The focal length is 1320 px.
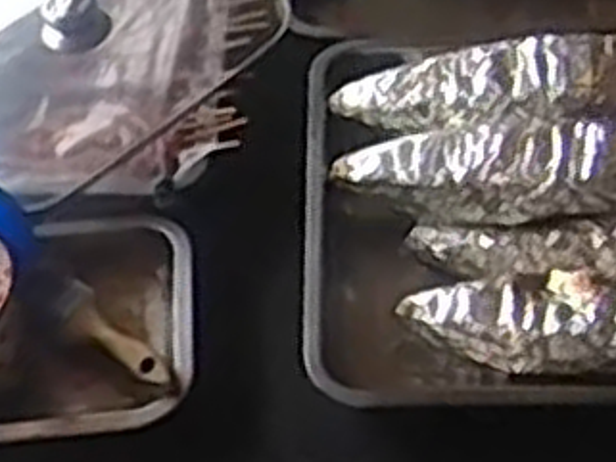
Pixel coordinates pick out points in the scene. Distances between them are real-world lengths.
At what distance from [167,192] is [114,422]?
191 mm

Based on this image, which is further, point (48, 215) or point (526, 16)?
point (526, 16)

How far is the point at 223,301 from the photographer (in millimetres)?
993

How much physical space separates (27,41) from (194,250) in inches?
10.07

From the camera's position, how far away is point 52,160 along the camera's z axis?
107.1 centimetres

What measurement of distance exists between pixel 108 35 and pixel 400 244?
1.013ft

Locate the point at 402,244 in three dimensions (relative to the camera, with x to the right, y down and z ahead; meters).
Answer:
(0.074, 0.011, 1.042)

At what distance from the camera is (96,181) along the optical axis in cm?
103.9

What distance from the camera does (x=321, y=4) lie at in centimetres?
126.3

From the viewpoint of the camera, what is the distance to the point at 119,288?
1029 millimetres

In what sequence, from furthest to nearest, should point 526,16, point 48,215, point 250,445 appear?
point 526,16 → point 48,215 → point 250,445

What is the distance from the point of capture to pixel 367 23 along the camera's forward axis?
4.157 feet

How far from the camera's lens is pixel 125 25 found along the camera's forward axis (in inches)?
44.88

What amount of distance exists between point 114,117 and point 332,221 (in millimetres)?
197

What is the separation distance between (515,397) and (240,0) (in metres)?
0.428

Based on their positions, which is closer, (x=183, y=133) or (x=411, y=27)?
(x=183, y=133)

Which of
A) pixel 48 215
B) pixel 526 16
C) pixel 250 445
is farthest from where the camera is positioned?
pixel 526 16

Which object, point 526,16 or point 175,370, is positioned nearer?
point 175,370

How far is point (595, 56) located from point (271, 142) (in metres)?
0.260

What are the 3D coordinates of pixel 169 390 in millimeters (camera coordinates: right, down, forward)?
(-98, 112, 933)

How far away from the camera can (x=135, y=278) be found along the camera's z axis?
102.9cm

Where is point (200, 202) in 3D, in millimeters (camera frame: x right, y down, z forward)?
(-84, -22, 1024)

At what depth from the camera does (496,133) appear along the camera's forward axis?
1.008 m
